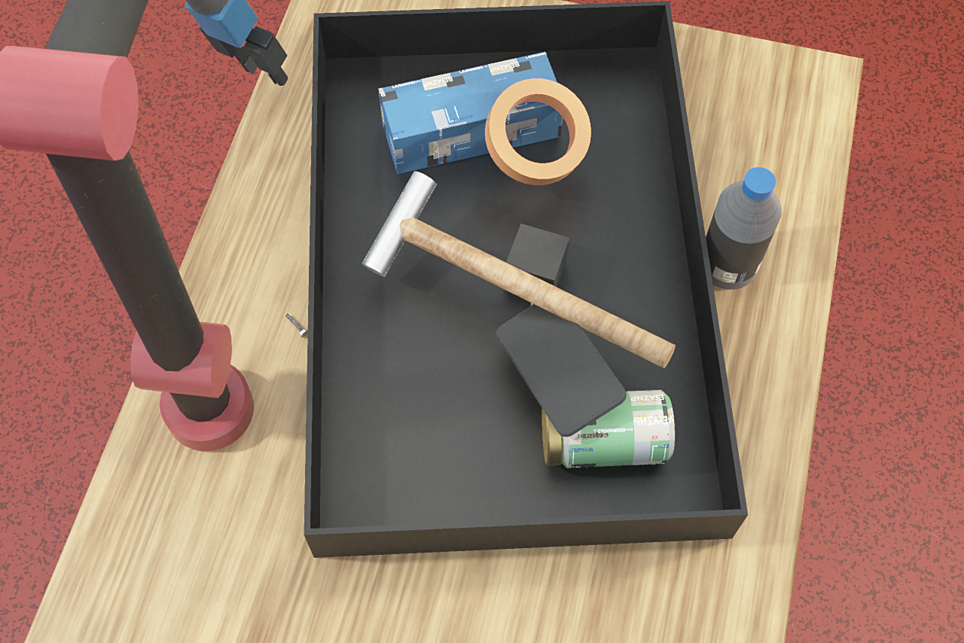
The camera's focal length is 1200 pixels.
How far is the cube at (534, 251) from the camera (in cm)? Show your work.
Actual span ≈ 5.7 cm
Endpoints: (514, 243), (565, 263)
Span in the image = √((565 − 514)² + (263 − 243)²) = 55 px
Distance from the camera = focal length × actual span / span in the image = 1200 × 5.7 / 55 = 124.4 cm
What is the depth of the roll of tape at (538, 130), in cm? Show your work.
Actual span ≈ 11.5 cm
Endpoints: (504, 172), (570, 91)
Span in the image = √((570 − 504)² + (172 − 91)²) = 104 px
Distance from the camera = focal length × actual span / span in the image = 1200 × 11.5 / 104 = 132.7 cm
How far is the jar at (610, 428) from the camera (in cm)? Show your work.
Actual span ≈ 12.4 cm
Endpoints: (542, 432), (674, 426)
Span in the image = √((674 − 542)² + (432 − 426)²) = 132 px
Distance from the camera = focal length × actual span / span in the image = 1200 × 12.4 / 132 = 112.7 cm
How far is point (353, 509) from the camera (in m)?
1.16
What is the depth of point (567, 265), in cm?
128.1
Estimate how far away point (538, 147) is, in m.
1.35
